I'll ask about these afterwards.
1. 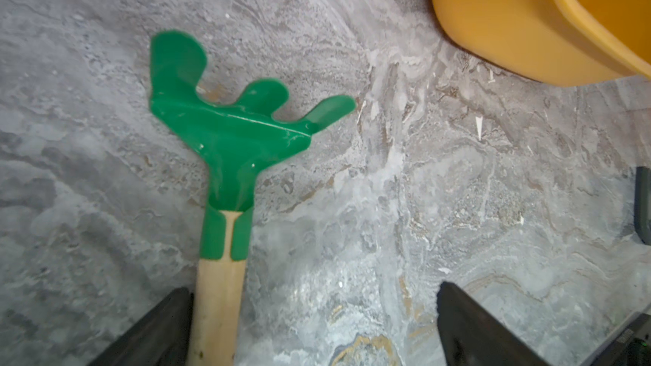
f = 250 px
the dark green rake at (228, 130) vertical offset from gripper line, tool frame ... 51 mm up
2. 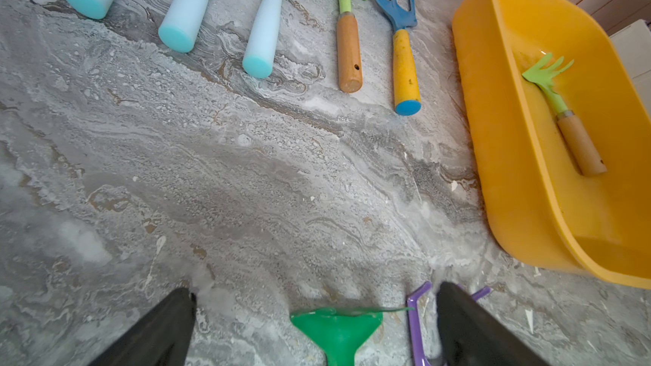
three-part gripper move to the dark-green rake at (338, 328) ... 16 mm to the right, then 90 mm down, then 40 mm forward
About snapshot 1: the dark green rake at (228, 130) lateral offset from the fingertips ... 32 mm to the left
